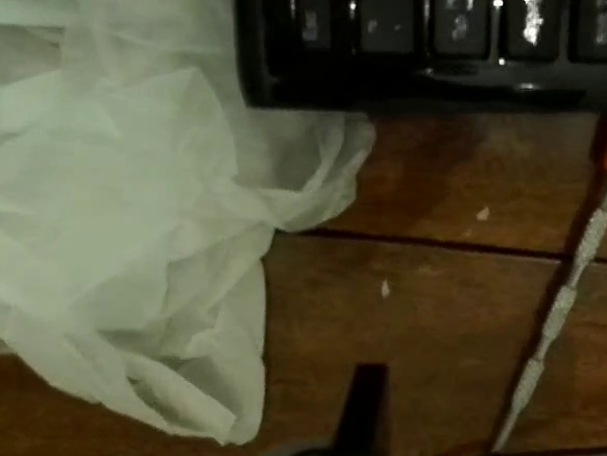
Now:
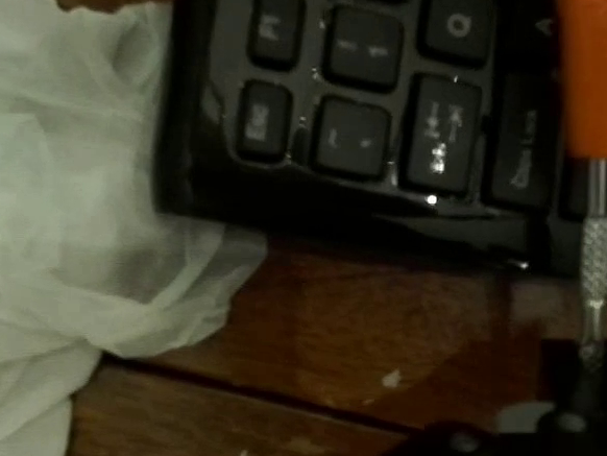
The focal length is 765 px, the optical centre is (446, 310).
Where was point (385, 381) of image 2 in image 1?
[479, 216]
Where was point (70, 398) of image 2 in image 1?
[261, 261]
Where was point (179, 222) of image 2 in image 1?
[310, 125]
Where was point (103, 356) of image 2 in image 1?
[276, 231]
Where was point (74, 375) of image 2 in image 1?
[260, 246]
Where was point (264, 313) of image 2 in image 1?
[381, 179]
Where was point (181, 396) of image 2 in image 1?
[334, 248]
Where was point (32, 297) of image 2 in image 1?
[226, 199]
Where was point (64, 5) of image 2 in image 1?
out of view
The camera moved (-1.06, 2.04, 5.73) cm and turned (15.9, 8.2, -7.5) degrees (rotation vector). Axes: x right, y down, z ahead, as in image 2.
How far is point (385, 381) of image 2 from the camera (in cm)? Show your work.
Same point in image 1: (479, 216)
Lens distortion: small
With the camera's turn undone = (479, 216) rotated by (-15.9, -8.2, 7.5) degrees = (367, 427)
Shift in y = 427 - 381 = 46 px
Pixels from centre = 427 - 310 = 117 px
Depth = (focal length × move down - pixels from centre × move ahead) / shift = (765 × 2.04 - 117 × 5.73) / 46 = (1560.6 - 670.41) / 46 = 890.19 / 46 = 19.4 cm
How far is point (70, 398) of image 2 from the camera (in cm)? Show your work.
Same point in image 1: (261, 261)
Lens distortion: small
With the camera's turn undone = (261, 261) rotated by (-15.9, -8.2, 7.5) degrees = (130, 445)
Shift in x = 130 - 70 = 60 px
Pixels from centre = 130 - 446 = -316 px
Depth = (focal length × move right - pixels from centre × move ahead) / shift = (765 × (-1.06) - (-316) × 5.73) / 60 = (-810.9 - (-1810.68)) / 60 = 999.78 / 60 = 16.7 cm
